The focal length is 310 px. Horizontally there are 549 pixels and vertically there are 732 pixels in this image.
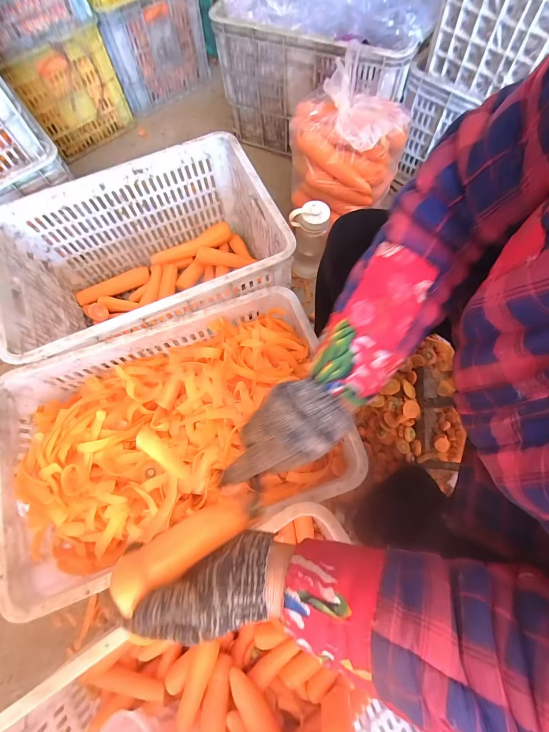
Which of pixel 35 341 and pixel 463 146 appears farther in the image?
pixel 35 341

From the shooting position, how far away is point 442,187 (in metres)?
0.242

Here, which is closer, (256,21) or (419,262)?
(419,262)

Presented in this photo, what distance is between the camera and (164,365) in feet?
1.908

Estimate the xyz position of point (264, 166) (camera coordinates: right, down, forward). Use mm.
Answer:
(-32, -639, 983)

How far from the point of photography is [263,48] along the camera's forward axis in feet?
2.443

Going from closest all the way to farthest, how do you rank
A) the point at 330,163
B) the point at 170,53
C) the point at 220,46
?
1. the point at 330,163
2. the point at 220,46
3. the point at 170,53

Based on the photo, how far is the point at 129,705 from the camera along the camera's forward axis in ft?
1.687

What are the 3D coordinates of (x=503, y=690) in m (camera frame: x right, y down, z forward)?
(0.137, 0.193, 0.183)

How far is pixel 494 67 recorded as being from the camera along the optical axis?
632 millimetres

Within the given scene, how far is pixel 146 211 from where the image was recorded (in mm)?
705

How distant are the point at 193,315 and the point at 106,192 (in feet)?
1.186

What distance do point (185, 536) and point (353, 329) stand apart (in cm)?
24.1

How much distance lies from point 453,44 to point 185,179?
2.071 ft

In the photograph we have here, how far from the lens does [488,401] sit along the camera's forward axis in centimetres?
22.5

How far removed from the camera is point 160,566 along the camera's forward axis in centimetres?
25.6

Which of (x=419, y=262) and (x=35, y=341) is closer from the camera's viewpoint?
(x=419, y=262)

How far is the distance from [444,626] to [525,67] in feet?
3.076

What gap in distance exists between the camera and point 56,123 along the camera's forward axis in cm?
92.4

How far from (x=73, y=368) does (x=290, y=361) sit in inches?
14.65

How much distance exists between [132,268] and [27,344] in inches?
14.62

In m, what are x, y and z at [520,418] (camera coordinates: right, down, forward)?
(0.163, 0.035, 0.204)

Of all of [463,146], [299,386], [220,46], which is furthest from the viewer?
[220,46]
